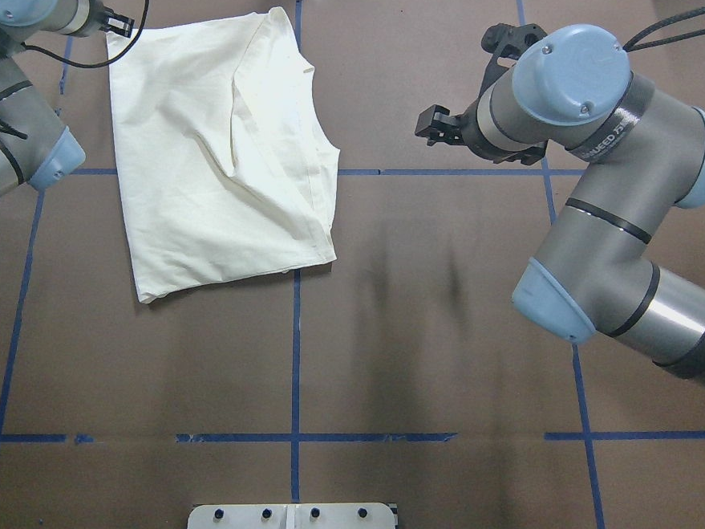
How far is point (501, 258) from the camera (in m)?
0.853
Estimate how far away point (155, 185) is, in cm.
86.5
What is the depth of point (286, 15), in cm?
99.3
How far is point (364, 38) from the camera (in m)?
0.992
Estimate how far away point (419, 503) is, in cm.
73.0
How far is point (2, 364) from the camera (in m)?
0.788
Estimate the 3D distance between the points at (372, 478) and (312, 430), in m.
0.099
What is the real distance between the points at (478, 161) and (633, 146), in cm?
45.5
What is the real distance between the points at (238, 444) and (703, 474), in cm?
62.0
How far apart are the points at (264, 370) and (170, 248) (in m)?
0.225
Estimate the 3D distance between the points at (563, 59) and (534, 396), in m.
0.517
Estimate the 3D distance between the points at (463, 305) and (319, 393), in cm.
24.6
